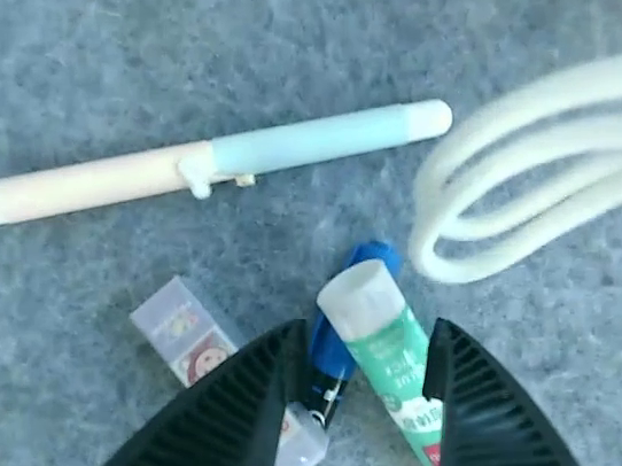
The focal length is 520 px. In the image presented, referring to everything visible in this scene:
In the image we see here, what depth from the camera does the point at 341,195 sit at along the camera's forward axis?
0.16m

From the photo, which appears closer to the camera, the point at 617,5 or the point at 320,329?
the point at 320,329

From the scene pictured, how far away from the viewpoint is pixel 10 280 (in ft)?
0.48

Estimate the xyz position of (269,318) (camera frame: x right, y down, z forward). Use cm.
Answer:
(-1.2, 2.5, 15.3)

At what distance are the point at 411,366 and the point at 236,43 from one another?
10.6 cm

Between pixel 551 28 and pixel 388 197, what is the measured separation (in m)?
0.08

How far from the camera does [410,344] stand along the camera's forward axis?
133mm

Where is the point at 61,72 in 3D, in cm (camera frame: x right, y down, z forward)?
(-7.0, -4.5, 15.2)

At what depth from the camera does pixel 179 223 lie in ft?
0.50

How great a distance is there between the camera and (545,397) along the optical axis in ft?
0.52

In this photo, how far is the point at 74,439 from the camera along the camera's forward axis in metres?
0.15

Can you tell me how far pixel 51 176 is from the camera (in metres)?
0.14

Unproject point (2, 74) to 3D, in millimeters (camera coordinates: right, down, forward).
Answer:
(-86, -44, 150)

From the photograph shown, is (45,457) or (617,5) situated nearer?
(45,457)

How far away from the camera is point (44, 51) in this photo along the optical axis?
152mm

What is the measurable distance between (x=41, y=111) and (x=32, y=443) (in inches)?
3.59

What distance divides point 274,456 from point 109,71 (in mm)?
114

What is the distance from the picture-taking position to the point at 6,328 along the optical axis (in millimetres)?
146

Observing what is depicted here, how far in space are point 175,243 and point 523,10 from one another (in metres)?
0.13
